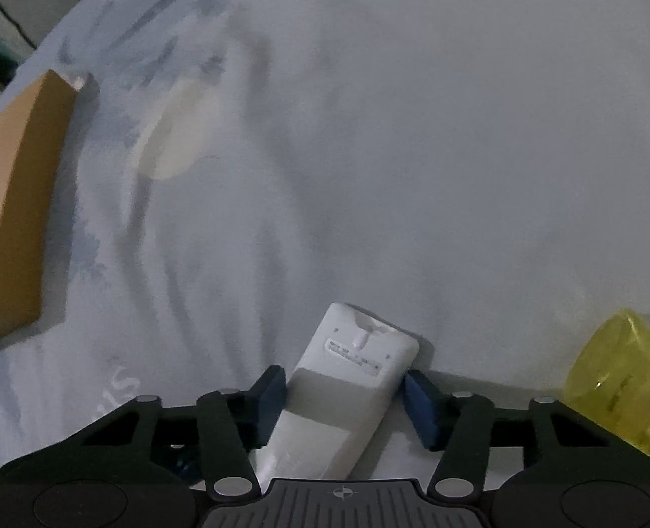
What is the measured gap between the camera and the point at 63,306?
218 mm

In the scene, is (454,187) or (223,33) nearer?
(454,187)

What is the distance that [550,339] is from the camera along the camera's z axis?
5.62 inches

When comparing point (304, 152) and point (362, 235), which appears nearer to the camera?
point (362, 235)

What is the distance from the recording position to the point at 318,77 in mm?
216

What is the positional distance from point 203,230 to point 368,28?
17.3 cm

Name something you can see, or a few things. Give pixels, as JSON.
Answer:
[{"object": "flat brown box", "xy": [3, 222]}]

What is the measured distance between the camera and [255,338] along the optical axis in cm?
17.5

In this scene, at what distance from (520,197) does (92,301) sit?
0.255 meters

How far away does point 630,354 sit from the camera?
10.8cm

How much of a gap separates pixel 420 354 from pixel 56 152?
1.140ft

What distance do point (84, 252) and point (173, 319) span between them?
0.334ft

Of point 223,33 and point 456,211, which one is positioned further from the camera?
point 223,33

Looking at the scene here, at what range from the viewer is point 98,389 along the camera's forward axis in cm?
19.0

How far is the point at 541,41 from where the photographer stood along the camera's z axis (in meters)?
0.189

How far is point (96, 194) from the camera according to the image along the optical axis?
23.9cm

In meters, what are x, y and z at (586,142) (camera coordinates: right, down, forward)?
(0.142, -0.070, 0.164)

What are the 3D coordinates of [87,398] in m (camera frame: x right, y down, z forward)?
(-0.150, 0.081, 0.191)
